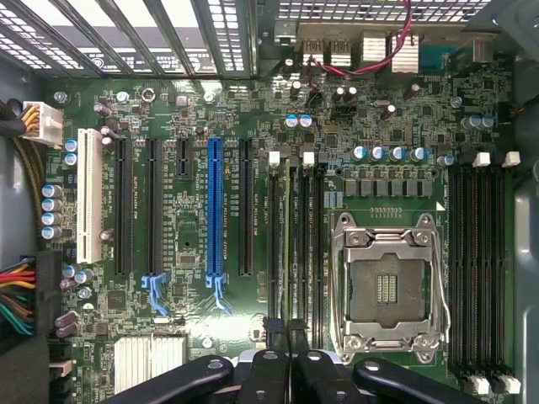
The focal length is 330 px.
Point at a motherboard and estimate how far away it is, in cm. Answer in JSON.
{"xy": [333, 204], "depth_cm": 22.6}
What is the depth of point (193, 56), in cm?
19.6
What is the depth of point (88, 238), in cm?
20.8
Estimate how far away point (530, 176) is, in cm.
21.9
